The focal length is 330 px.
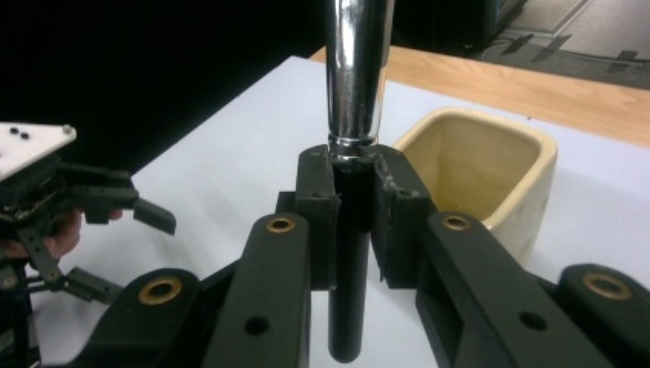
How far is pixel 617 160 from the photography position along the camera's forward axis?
275mm

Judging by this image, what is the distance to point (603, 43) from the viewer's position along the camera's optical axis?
4.582 ft

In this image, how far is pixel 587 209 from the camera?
0.256 m

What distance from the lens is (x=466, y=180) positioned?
0.253m

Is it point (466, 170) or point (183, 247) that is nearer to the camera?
point (466, 170)

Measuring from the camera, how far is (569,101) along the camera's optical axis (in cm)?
35.9

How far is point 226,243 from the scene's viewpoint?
352 millimetres

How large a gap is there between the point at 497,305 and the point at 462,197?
0.234 m

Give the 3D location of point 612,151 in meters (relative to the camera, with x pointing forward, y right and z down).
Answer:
(0.282, 0.246, -0.028)

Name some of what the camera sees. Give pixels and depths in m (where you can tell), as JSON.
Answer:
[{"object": "cup", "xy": [491, 164], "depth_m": 0.227}, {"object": "brush", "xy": [354, 77]}]

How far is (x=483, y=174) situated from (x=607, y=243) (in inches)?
3.97

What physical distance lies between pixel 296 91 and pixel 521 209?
393 mm

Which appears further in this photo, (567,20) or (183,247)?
(567,20)

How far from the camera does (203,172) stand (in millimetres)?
443

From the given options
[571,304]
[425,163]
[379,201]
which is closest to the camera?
[571,304]

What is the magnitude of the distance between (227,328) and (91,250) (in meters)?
0.461

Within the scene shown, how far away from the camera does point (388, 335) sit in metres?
0.243

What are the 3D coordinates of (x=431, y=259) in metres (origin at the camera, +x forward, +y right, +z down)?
(0.072, 0.023, 0.016)
